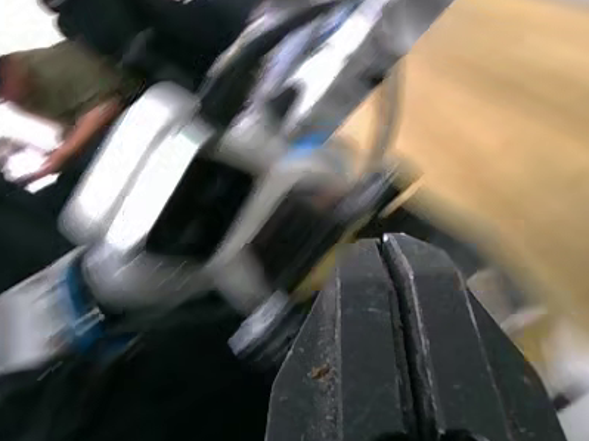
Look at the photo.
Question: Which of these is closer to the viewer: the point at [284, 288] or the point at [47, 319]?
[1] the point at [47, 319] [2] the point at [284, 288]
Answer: 2

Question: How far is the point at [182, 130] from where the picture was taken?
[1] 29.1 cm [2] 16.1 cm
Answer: 2

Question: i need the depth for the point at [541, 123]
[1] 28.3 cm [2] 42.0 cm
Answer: 2

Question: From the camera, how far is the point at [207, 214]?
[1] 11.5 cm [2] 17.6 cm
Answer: 2

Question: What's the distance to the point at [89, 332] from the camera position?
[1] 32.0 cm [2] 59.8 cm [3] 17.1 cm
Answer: 1

